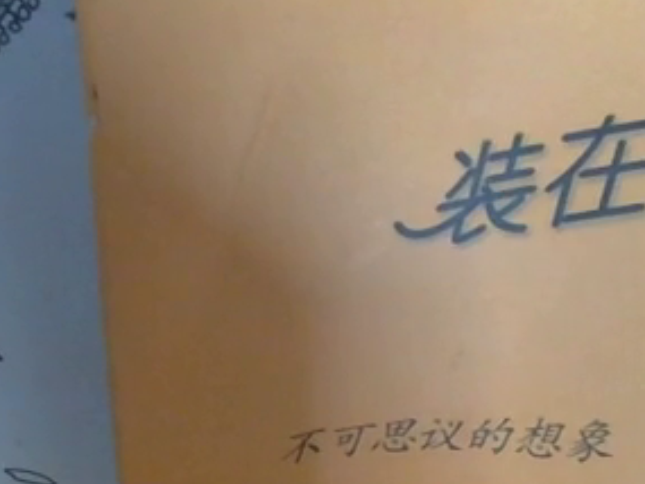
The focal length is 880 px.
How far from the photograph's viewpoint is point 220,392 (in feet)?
0.28

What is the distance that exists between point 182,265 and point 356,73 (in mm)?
23

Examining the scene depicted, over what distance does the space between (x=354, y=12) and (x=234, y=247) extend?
0.02m

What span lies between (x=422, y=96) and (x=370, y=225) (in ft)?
0.04

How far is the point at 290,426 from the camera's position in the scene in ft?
0.29

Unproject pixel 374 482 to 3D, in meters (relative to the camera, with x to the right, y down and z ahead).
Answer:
(0.005, 0.026, 0.094)

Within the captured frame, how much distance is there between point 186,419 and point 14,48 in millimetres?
39

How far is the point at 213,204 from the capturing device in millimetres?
80

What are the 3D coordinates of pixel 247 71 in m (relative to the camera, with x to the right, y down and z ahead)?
(-0.007, -0.015, 0.076)

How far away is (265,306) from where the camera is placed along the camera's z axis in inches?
3.31

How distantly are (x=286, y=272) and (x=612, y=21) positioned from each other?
37 millimetres

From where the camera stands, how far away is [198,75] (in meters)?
0.08

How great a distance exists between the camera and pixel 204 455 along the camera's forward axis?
8.8cm

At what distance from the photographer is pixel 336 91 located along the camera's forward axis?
79 mm

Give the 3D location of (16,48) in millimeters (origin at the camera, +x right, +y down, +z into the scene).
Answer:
(-26, -17, 74)

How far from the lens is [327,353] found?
0.287 ft

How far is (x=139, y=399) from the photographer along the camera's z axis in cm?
8.4
